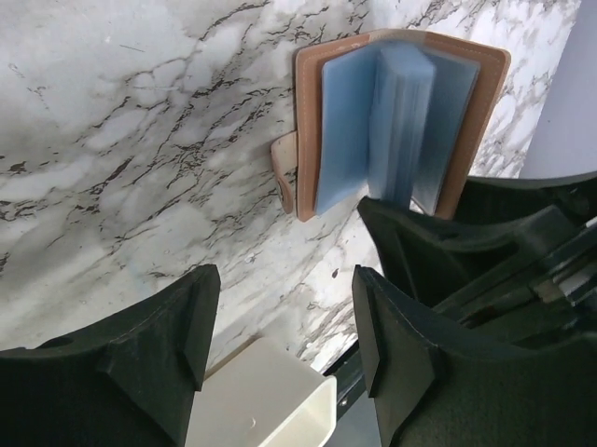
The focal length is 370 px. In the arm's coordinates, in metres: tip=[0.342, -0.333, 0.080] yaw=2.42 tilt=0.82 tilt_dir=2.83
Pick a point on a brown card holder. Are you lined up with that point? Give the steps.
Brown card holder: at (494, 60)
Going straight down, the gripper lands at: (203, 218)
Error right in the picture ≈ 0.118 m
Error up in the picture ≈ 0.070 m
Picture right, in the arm's axes = (cos(yaw), sin(yaw)) = (cos(2.42), sin(2.42)) = (-0.751, 0.661)
Picture up, in the arm's axes = (-sin(yaw), cos(yaw)) = (-0.661, -0.751)
Move = error right · picture right + error up · picture up = 0.118 · (-0.751, 0.661) + 0.070 · (-0.661, -0.751) = (-0.135, 0.025) m
New position = tip + move = (0.342, -0.333) + (-0.135, 0.025) = (0.207, -0.308) m
Distance to move = √((-0.135)² + 0.025²) = 0.137 m
Lined up (within 0.02 m)? 0.137 ≥ 0.02, so no
